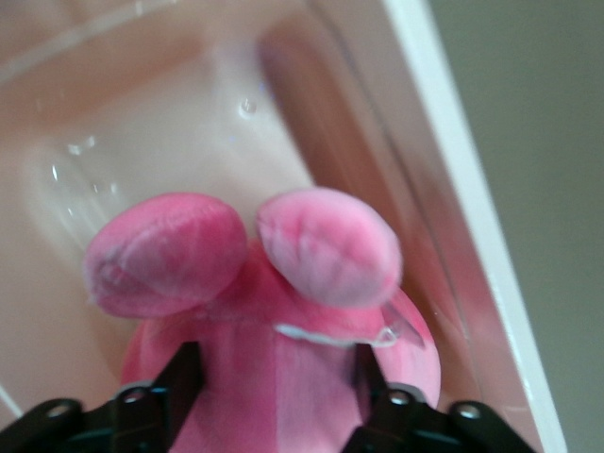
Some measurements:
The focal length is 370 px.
Give me the range from the camera to the point at (226, 43). Tell me briefly.
=> Approximately 23.3 cm.
Give me the range from the camera to the point at (39, 414). Tell me briefly.
=> Approximately 10.2 cm.
Give me the range from the camera to the point at (299, 103). Tell me briefly.
=> Approximately 24.8 cm.
Give me the range from the camera to the point at (367, 79). Tell me briefly.
=> Approximately 24.5 cm.
